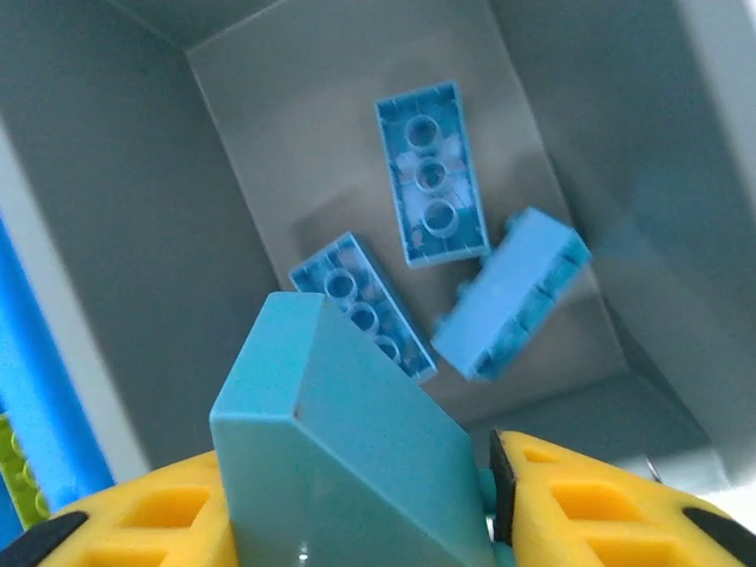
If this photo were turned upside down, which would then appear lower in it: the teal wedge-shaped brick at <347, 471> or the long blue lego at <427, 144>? The long blue lego
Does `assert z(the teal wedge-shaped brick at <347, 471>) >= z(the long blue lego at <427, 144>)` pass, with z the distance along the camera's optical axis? No
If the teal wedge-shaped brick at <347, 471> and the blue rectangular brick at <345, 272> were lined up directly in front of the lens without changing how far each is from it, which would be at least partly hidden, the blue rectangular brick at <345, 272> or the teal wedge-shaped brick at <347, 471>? The blue rectangular brick
